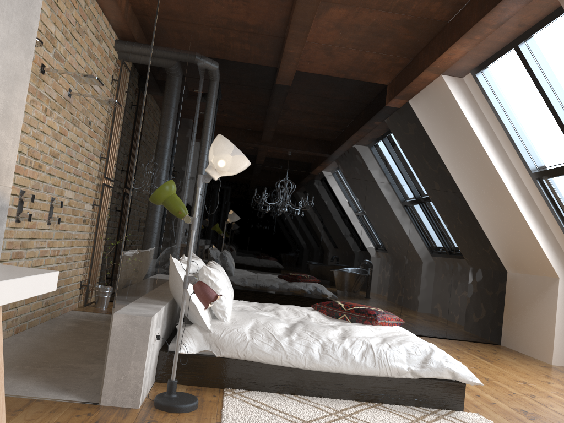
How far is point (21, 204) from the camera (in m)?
3.69
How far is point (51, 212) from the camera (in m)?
4.30
